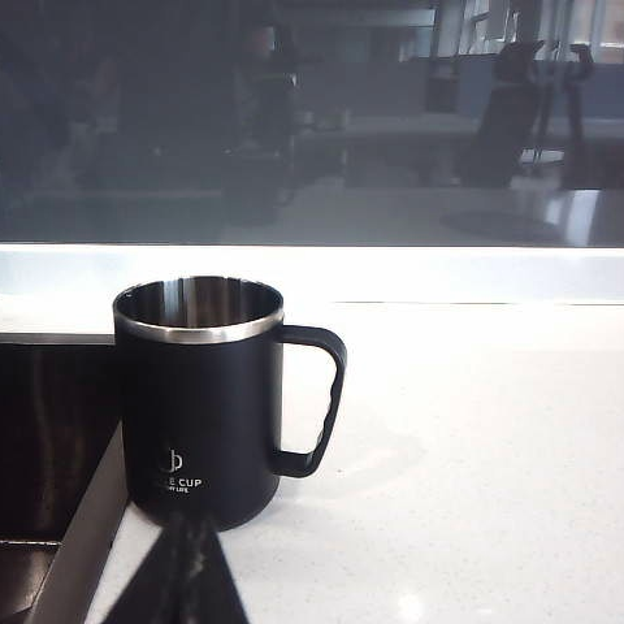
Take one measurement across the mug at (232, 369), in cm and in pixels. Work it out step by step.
Physical span ≈ 12.2 cm
Edges: (224, 277), (246, 521)
Span in the image = √((246 - 224)² + (521 - 277)²) = 245 px
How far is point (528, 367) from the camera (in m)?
0.477
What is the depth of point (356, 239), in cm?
63.2
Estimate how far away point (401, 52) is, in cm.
57.0
